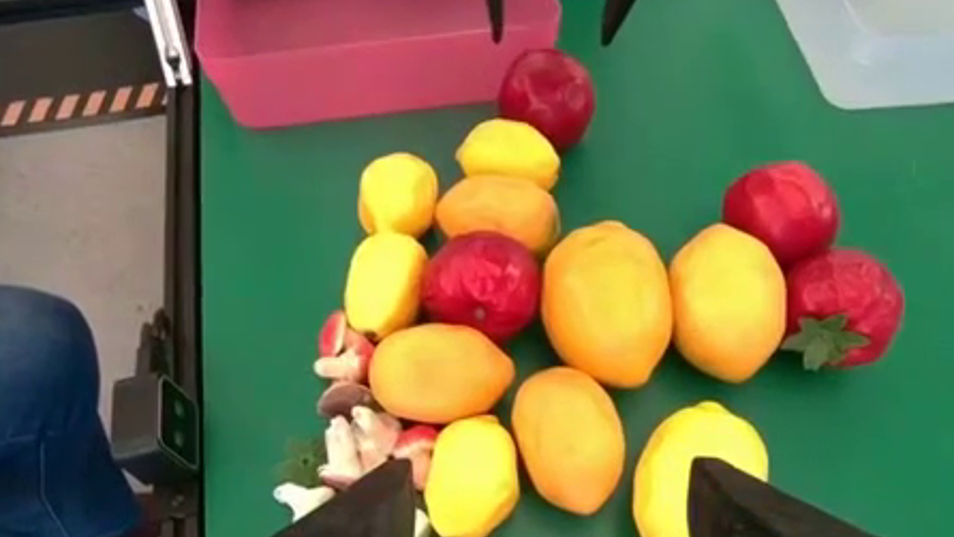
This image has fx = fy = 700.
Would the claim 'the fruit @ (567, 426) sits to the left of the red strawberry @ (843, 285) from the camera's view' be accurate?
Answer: yes
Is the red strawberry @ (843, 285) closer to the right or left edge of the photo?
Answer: right
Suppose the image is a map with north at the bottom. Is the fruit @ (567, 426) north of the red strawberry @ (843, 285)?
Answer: yes
